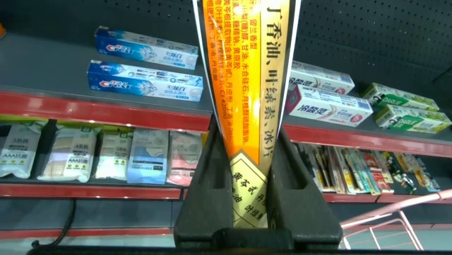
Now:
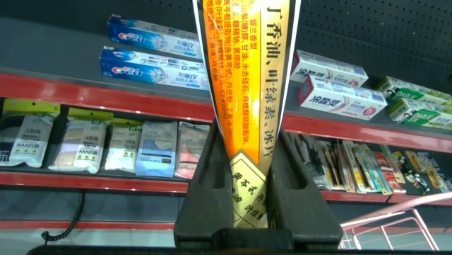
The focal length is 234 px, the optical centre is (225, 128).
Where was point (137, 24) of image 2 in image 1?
[125, 36]
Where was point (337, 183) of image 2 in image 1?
[327, 185]
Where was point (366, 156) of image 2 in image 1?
[356, 157]
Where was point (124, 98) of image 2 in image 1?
[113, 112]
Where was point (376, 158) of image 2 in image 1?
[365, 159]
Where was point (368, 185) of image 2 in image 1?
[357, 187]
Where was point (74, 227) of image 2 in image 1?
[65, 235]
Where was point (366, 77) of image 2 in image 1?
[352, 85]
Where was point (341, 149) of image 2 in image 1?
[331, 151]
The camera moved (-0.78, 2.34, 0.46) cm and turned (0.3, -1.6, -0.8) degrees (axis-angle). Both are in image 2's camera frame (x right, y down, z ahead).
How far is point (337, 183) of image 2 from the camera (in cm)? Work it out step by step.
Same point in image 1: (327, 185)
Lens distortion: small
Corrected for the turn = (327, 185) rotated by (-0.3, 1.6, 0.8) degrees = (334, 189)
Disparity in y = 189 − 183 = 6 px, too small to triangulate
Estimated depth ≈ 93.9 cm
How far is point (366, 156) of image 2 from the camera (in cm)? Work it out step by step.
Same point in image 1: (356, 157)
Lens distortion: small
Corrected for the turn = (356, 157) rotated by (-0.3, 1.6, 0.8) degrees = (364, 161)
Disparity in y = 161 − 156 = 5 px, too small to triangulate
Estimated depth ≈ 106.6 cm
